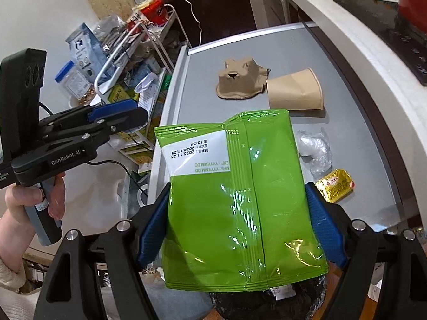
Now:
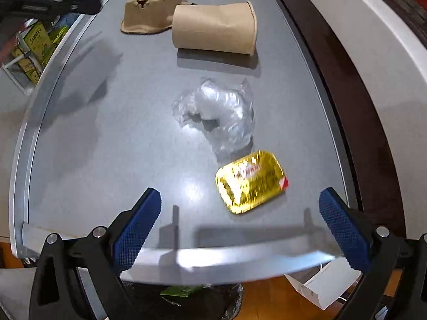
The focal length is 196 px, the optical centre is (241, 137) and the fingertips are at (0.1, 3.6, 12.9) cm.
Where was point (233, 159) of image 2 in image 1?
[323, 176]
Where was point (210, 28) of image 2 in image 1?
[293, 97]
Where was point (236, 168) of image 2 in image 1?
[326, 180]
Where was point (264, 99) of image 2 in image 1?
[334, 137]
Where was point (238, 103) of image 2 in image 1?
[322, 144]
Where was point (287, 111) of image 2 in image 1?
[349, 142]
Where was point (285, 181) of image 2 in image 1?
[353, 183]
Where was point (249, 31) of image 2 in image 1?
[318, 96]
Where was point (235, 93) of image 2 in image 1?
[319, 139]
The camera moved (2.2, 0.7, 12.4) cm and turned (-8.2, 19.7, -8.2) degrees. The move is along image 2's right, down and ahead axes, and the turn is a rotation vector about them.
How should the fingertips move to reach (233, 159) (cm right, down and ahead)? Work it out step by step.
Same point in image 1: (323, 176)
Lens distortion: too large to triangulate
Depth by eye ≈ 15.8 cm
Right of the camera = (x - centre x) * depth / focal length = (233 - 241) * 15.8 / 196 = -0.6 cm
Down from the camera = (y - centre y) * depth / focal length = (159 - 137) * 15.8 / 196 = 1.8 cm
Offset = (right, down, depth) - fingertips = (-0.6, 1.8, 15.8) - (0.1, 3.6, 12.9) = (-0.7, -1.8, 2.9) cm
If I closed now, would that point be between the fingertips? no
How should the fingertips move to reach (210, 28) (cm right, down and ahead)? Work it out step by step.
Same point in image 1: (293, 97)
Lens distortion: too large to triangulate
Depth by eye ≈ 16.4 cm
Right of the camera ≈ -2.9 cm
Down from the camera ≈ -10.4 cm
Offset = (right, down, depth) - fingertips = (-2.9, -10.4, 16.4) - (0.1, 3.6, 12.9) = (-3.0, -14.0, 3.5) cm
If I closed now, would that point be between the fingertips? no
